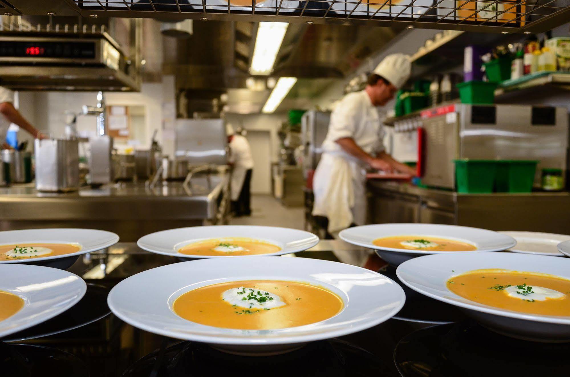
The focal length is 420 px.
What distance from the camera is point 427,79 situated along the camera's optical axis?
4152 mm

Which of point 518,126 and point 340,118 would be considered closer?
point 518,126

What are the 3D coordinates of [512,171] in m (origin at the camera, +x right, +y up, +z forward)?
(1.35, 0.10, 2.49)

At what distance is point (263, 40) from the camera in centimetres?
378

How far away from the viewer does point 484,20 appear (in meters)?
0.86

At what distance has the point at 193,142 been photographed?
23.7ft

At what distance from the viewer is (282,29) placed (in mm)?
3434

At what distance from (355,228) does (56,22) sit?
113 inches

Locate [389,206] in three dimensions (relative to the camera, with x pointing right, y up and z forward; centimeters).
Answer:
(93, -16, 374)

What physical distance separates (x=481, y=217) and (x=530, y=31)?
1797 mm

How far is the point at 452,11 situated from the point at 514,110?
7.15 ft

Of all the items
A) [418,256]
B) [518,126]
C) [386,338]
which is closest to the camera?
[386,338]

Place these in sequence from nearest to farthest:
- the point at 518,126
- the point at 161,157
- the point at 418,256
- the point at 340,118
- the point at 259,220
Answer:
the point at 418,256 < the point at 518,126 < the point at 340,118 < the point at 161,157 < the point at 259,220

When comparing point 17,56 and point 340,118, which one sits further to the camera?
point 340,118

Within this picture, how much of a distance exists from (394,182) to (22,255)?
3.38 m

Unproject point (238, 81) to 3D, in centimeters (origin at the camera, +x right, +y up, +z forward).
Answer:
(-85, 197, 769)

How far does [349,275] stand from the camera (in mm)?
665

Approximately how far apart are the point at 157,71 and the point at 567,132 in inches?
264

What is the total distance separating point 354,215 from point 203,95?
6.88 meters

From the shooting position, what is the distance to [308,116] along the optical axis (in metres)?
5.91

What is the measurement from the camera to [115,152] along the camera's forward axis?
3541 mm

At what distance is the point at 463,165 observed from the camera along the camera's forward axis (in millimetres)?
2500

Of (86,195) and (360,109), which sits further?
(360,109)
